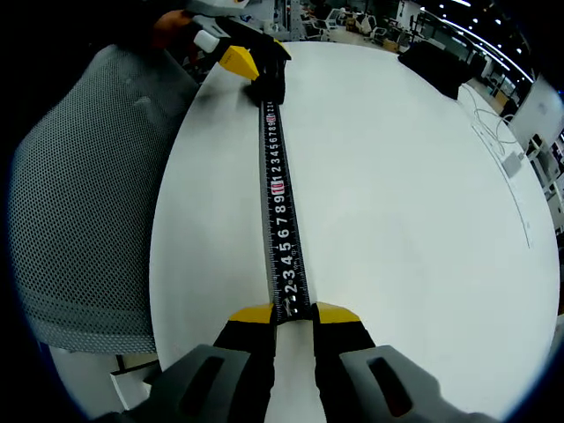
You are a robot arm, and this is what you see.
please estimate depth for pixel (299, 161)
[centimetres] ~18.0 centimetres
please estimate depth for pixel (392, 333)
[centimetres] ~11.5 centimetres
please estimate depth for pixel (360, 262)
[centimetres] ~14.0 centimetres
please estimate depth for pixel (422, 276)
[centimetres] ~13.1 centimetres
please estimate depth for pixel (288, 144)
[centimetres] ~19.1 centimetres
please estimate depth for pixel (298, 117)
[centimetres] ~21.0 centimetres
